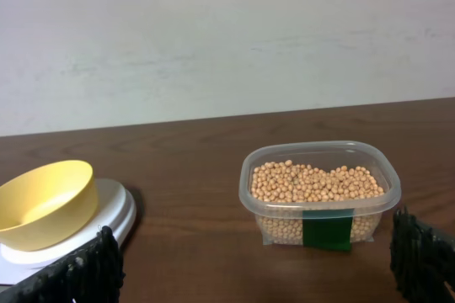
Which vertical way does the arm shift, in its camera's picture, to aim straight at the white scale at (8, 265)?
Down
how far left-right is the green tape strip relative to the hand
[inches] Spell it out.
Right by three inches
What's the lateral misalignment of the pale yellow bowl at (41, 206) relative to the jaws? [inches] Spell it out.
Left by ten inches
Please estimate how far the pale yellow bowl lies ahead of the gripper tips along its pointing axis. [inches] Spell it out.
Eight inches
What left-right shift would put the TCP in line with the white scale? [inches] Spell it out.
Left by ten inches
How far does the camera sit from the green tape strip? [inches] Spell it out.
Eleven inches
